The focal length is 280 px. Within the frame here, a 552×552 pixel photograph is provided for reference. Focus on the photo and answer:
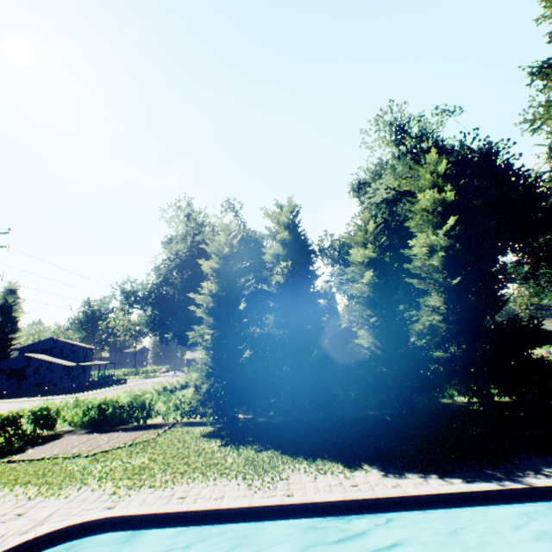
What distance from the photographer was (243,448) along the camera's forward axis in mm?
11789

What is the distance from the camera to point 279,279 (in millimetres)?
16906

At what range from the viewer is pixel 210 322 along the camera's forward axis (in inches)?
620

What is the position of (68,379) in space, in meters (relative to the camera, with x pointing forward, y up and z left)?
(51.59, -19.27, 38.78)

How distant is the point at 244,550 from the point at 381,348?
11.4 meters

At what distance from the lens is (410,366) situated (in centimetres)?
1480

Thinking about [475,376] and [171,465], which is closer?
[171,465]

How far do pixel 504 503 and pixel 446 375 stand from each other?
9095 millimetres

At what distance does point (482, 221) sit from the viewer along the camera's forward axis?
28375 millimetres

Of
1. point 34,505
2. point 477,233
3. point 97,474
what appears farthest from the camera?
point 477,233

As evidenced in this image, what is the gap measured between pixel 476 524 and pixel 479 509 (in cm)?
37

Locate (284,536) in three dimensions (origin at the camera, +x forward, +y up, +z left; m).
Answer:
(7.12, -6.73, -0.21)

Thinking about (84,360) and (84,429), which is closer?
(84,429)

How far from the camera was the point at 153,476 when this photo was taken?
9.59 metres

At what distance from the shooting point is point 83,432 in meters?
16.9

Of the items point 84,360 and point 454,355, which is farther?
point 84,360

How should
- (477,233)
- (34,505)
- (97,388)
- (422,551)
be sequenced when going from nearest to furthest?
(422,551) → (34,505) → (477,233) → (97,388)

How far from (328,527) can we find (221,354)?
10.0m

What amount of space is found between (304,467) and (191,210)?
88.8ft

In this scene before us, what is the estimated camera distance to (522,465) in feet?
28.0

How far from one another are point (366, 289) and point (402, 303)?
6.93ft

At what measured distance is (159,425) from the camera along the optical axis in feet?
56.7

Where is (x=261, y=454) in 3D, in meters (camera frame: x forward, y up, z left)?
(10.89, -7.03, 0.56)
